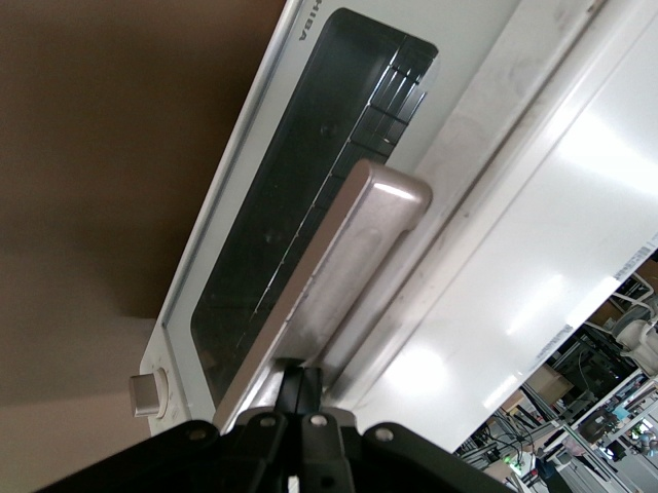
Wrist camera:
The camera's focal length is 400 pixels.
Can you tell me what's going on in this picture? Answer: A robot's gripper is up close to the handle of a light-coloured appliance with a dark window, with a cluttered room visible at the lower right.
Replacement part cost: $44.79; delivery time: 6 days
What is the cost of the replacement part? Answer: $44.79
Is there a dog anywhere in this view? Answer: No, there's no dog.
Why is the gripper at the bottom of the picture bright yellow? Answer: The gripper at the bottom is actually black, not yellow.
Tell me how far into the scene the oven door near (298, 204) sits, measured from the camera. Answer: That's 0.242 m.
